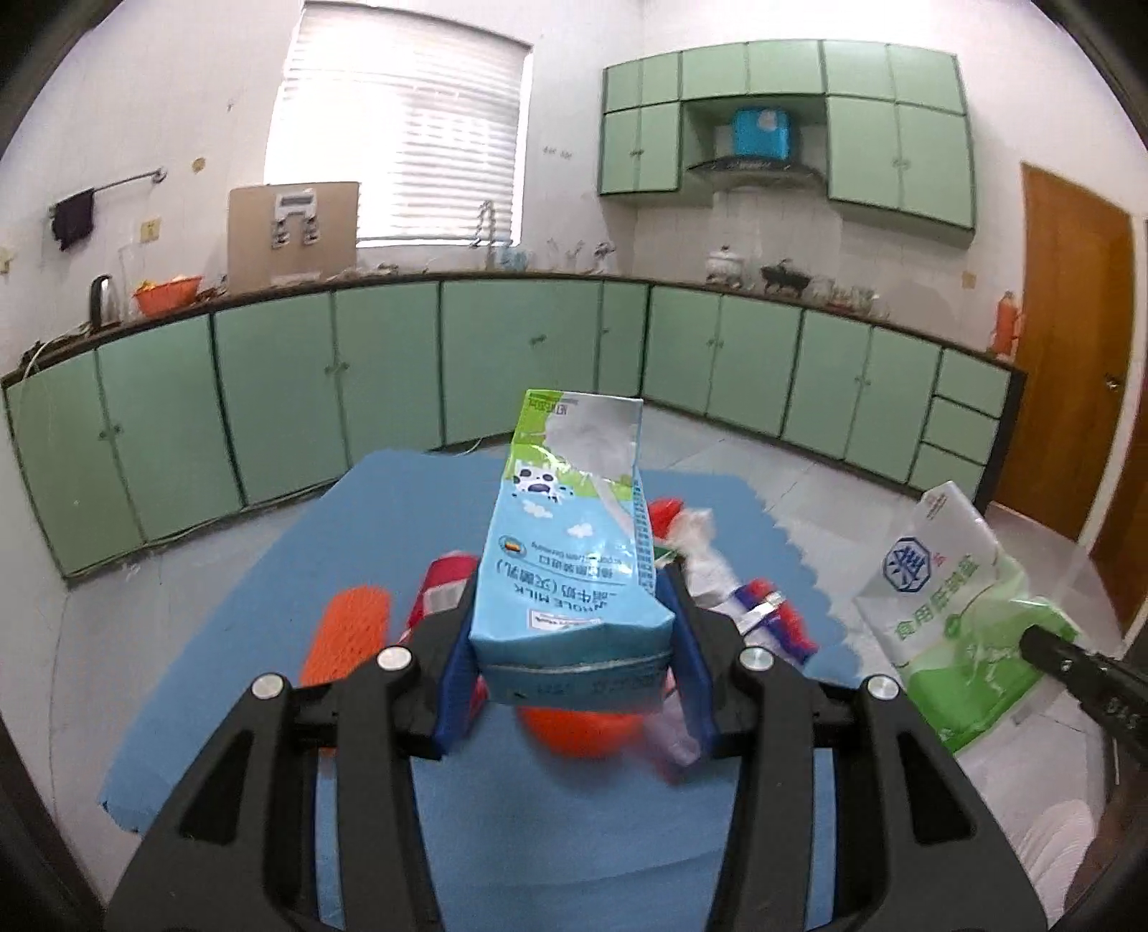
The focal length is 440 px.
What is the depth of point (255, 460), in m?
1.230
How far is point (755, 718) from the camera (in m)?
0.064
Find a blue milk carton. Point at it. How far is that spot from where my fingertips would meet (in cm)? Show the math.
Where the fingertips would meet: at (577, 585), depth ≈ 13.1 cm
Blue milk carton: at (567, 626), depth ≈ 9.4 cm
Ahead = object depth − fingertip depth = 9.4 − 13.1 = -3.7 cm
Right of the fingertips ≈ -0.2 cm
Down from the fingertips ≈ 0.0 cm
Distance = √(ahead² + right² + down²) = √((-3.7)² + (-0.2)² + 0.0²) = 3.7 cm
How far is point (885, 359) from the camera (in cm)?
162.7
